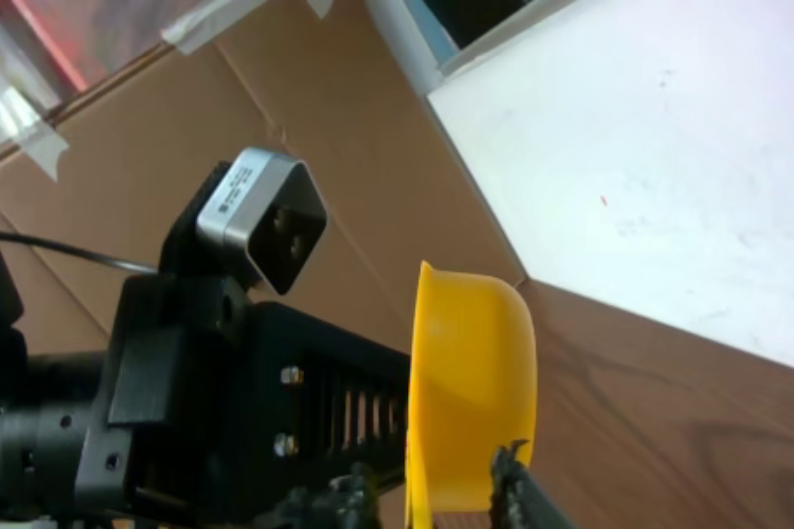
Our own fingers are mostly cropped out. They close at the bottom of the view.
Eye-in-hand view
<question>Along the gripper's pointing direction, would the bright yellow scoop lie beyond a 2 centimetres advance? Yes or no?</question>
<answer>yes</answer>
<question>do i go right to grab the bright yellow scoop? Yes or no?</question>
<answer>yes</answer>
